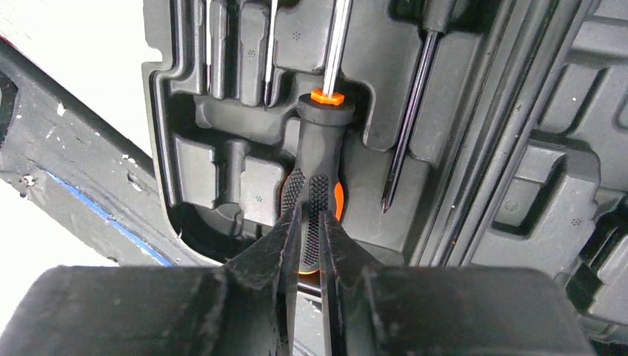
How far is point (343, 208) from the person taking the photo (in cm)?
16.8

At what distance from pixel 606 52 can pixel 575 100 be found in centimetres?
2.1

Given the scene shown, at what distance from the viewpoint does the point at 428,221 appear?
0.145 m

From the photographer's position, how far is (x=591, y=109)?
0.419ft

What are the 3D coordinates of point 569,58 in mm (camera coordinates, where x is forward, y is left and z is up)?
(119, -95, 45)

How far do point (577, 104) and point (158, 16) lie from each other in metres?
0.176

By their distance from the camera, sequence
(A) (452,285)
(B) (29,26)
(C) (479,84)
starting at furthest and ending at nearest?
(B) (29,26)
(C) (479,84)
(A) (452,285)

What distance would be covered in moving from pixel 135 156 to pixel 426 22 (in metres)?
0.193

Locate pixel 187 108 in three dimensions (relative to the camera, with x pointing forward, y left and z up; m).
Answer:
(0.167, 0.067, 0.037)

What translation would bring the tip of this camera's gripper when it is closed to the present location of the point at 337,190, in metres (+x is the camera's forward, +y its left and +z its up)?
(0.005, -0.013, 0.011)

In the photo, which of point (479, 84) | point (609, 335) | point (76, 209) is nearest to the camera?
point (479, 84)

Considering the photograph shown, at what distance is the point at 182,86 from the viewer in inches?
5.87

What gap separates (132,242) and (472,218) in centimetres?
23.7

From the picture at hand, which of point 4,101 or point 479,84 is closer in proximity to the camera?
point 479,84

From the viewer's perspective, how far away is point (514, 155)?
0.395 feet

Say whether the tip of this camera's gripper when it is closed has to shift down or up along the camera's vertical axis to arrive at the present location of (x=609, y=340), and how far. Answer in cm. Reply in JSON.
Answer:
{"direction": "down", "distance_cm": 6.4}

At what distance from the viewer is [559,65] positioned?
0.107m

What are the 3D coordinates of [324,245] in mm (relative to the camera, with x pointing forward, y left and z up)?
(103, -3, -21)

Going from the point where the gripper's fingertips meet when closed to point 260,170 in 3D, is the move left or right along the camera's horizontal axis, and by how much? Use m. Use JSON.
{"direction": "left", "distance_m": 0.025}

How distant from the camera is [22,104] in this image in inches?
8.61

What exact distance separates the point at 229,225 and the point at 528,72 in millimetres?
170

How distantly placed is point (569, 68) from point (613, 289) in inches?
3.72

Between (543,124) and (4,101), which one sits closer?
(543,124)

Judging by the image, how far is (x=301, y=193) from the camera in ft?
0.498

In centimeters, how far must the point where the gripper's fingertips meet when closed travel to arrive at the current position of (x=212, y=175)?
5.9

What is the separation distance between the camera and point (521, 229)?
14.0 cm

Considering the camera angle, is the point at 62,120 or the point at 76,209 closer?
the point at 62,120
